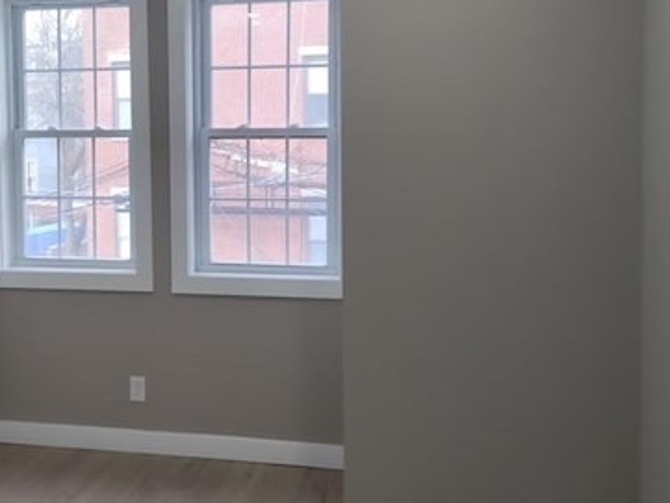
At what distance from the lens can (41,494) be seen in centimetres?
351

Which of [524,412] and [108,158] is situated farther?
[108,158]

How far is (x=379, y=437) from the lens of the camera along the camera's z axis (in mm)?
3116

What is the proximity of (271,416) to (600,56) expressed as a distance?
6.80ft

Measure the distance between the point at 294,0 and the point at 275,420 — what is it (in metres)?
1.89

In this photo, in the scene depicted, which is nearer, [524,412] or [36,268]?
[524,412]

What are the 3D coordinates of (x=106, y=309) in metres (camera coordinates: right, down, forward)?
(-1.07, 0.27, 3.94)

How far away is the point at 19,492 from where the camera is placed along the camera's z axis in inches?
139

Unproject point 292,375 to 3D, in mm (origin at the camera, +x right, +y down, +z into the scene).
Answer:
(-195, 552, 3848)

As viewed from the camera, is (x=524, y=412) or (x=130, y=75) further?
(x=130, y=75)

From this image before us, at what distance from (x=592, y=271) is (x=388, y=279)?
67 centimetres

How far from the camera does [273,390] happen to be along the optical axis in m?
3.87

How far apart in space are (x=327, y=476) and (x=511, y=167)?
1651 mm

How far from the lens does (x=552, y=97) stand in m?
2.89

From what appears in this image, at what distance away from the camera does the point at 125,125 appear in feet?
12.8

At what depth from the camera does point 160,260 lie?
3888mm

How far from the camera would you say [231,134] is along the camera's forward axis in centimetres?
385

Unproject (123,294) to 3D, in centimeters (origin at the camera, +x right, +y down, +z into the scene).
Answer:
(-99, 20, 392)

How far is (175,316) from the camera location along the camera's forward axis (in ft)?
12.8

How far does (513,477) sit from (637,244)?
2.94ft

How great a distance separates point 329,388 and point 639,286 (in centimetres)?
145
